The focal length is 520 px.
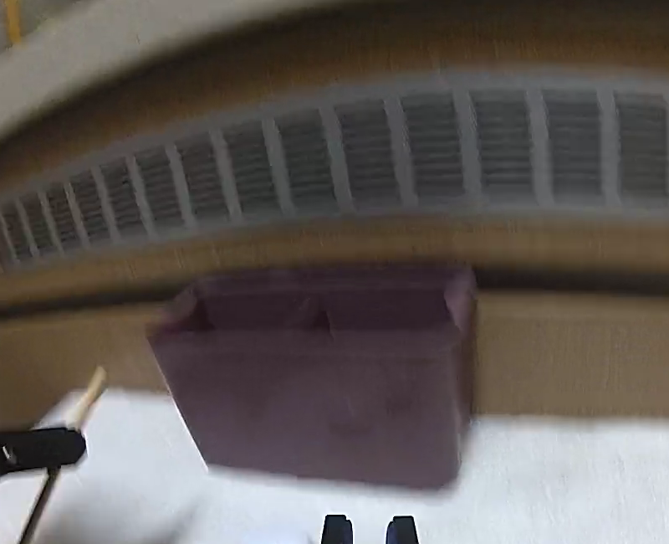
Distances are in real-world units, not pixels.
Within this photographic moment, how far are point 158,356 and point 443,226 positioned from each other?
0.589 ft

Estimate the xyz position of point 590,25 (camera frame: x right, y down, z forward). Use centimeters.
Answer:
(12.1, -13.1, 21.4)

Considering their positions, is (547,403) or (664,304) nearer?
(664,304)

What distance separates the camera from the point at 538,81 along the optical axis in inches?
9.26

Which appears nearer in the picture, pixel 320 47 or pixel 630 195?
pixel 630 195

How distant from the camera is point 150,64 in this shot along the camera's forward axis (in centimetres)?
30.1

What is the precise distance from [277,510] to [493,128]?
249 mm

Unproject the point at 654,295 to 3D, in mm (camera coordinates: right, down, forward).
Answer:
(179, 4, 252)

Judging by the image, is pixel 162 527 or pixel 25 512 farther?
pixel 25 512

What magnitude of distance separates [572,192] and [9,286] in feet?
1.625

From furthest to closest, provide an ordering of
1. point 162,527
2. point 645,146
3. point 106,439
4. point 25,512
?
point 106,439 → point 25,512 → point 162,527 → point 645,146

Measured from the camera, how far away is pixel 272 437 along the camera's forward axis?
285mm

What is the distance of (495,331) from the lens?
0.294 metres

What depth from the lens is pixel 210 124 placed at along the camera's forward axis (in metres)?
0.309

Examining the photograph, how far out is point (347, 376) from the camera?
24.3 cm

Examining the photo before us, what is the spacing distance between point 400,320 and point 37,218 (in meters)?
0.324

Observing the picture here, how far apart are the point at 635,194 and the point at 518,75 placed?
85 millimetres

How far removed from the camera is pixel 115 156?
34.4 cm

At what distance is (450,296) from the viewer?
0.861 feet

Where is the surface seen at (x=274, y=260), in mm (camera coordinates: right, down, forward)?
(-38, -8, 330)

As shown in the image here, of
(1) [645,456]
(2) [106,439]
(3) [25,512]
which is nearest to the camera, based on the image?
(1) [645,456]

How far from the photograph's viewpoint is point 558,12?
21.8cm

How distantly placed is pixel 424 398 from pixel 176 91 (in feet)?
0.794
